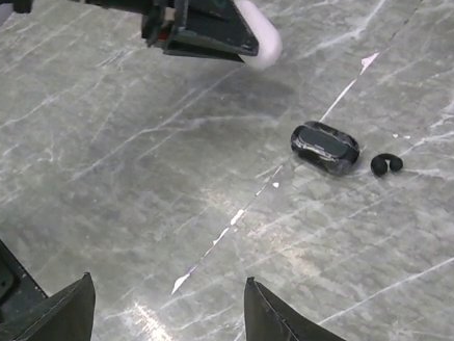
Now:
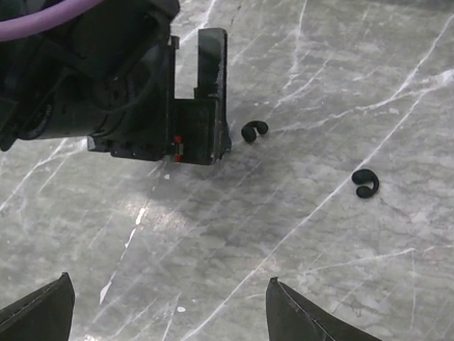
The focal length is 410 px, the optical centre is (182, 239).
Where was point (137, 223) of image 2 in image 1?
[232, 223]
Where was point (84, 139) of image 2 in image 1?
[198, 119]
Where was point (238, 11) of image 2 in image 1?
[403, 26]
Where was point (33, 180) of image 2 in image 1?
[135, 146]
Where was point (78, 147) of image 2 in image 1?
[190, 125]
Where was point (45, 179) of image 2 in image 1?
[147, 148]
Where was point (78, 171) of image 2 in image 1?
[183, 150]
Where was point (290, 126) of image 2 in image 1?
[427, 170]
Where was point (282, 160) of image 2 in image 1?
[407, 205]
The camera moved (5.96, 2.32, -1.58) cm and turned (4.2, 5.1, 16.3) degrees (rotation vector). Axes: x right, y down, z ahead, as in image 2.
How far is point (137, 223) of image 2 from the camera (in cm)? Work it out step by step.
Same point in image 1: (232, 223)
Lens distortion: small
Corrected for the turn = (232, 223) rotated by (-4.2, -5.1, -16.3) degrees = (193, 245)
Disparity in x = 193 − 137 = 56 px
Pixels from centre = 193 − 182 = 11 px
Depth = (focal length × move right − pixels from centre × move ahead) / disparity = (410 × 5.96 − 11 × (-1.58)) / 56 = (2443.6 − (-17.38)) / 56 = 2460.98 / 56 = 43.9 cm
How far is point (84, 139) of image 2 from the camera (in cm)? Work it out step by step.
Same point in image 1: (198, 119)
Lens distortion: small
Corrected for the turn = (198, 119) rotated by (-4.2, -5.1, -16.3) degrees = (132, 156)
Disparity in x = 132 − 84 = 48 px
Pixels from centre = 132 − 182 = -50 px
Depth = (focal length × move right − pixels from centre × move ahead) / disparity = (410 × 5.96 − (-50) × (-1.58)) / 48 = (2443.6 − 79) / 48 = 2364.6 / 48 = 49.3 cm
